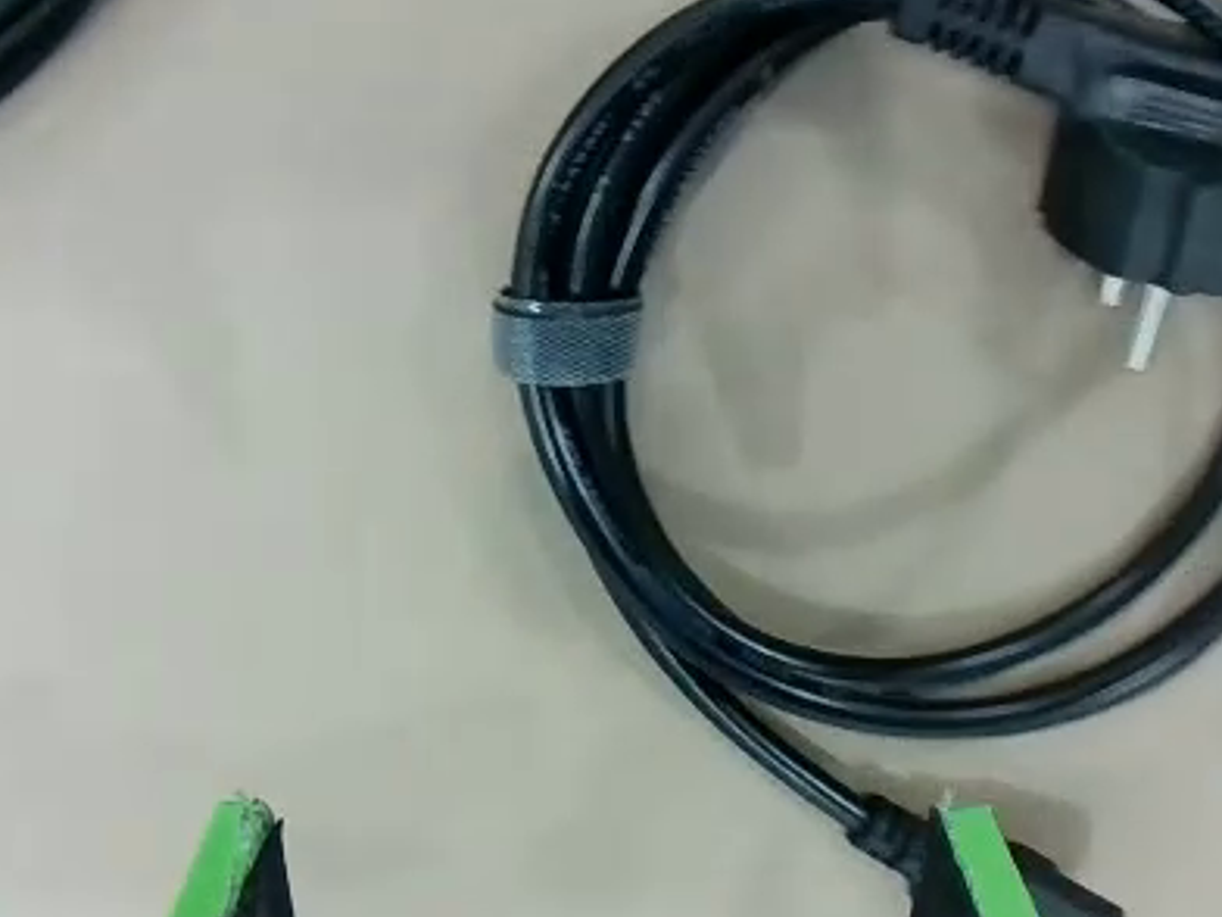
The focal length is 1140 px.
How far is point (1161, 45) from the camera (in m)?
0.131
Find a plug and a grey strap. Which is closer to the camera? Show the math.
Plug: pixel (1161, 191), depth ≈ 13.7 cm
Grey strap: pixel (543, 341), depth ≈ 16.2 cm
Depths: 13.7 < 16.2
Closer: plug
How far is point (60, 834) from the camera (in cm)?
23.1
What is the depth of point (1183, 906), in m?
0.222
